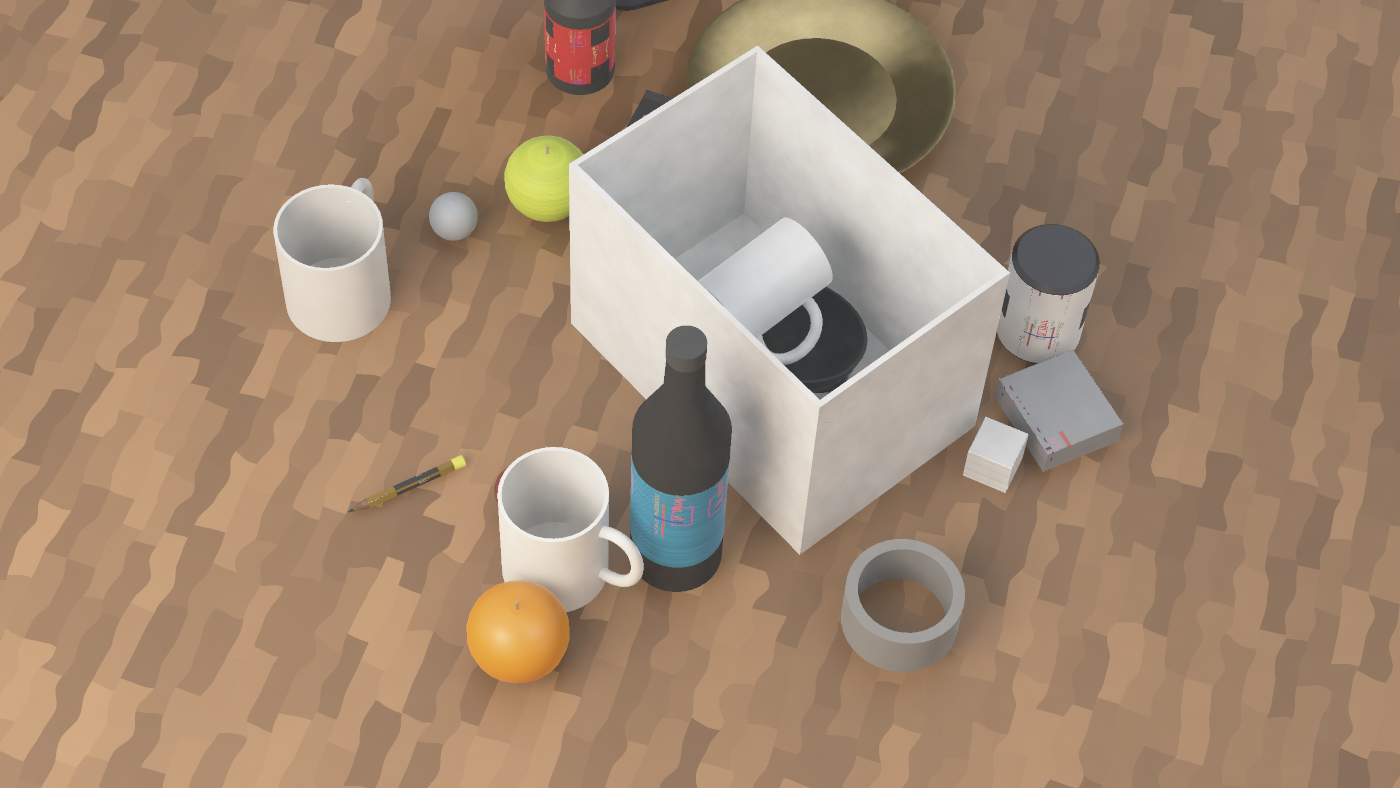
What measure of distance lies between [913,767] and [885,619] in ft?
0.433

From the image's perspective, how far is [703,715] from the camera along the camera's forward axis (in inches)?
79.24

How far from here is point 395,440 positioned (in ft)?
7.038

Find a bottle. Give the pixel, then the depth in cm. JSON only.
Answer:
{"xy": [680, 471], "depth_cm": 192.0}

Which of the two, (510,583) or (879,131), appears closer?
(510,583)

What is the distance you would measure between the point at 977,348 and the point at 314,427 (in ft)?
1.839

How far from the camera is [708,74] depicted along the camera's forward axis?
2.360m

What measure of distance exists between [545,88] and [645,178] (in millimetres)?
279

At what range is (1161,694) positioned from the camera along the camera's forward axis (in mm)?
2037

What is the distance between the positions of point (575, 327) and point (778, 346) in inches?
7.10

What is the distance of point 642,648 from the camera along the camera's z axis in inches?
80.47

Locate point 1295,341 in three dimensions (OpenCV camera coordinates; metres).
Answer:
(0.522, -0.046, 2.234)

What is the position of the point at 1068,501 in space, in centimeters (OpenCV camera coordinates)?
(30.8, 9.0, 213.4)

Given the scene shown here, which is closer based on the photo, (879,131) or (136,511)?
(136,511)

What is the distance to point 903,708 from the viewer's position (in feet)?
6.634

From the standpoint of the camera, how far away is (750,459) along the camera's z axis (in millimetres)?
2070

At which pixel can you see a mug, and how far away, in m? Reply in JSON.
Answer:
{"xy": [773, 282], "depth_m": 2.065}

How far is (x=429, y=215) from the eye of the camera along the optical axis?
2.246 m

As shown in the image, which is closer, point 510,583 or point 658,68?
point 510,583
